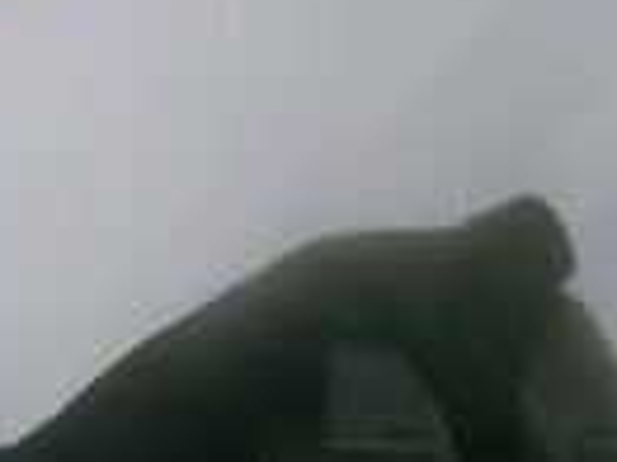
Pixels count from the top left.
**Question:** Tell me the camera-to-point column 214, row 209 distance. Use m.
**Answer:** around 0.371 m

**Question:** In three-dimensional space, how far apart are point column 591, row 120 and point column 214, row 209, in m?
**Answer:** around 0.167 m

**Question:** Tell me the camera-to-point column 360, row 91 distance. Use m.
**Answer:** around 0.427 m

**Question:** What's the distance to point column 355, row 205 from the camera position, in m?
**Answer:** around 0.381 m

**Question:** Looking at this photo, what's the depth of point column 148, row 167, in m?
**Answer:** around 0.384 m

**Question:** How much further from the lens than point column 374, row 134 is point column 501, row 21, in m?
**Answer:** around 0.064 m

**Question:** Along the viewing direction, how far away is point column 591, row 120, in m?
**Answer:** around 0.428 m

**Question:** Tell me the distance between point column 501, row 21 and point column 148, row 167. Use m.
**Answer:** around 0.187 m

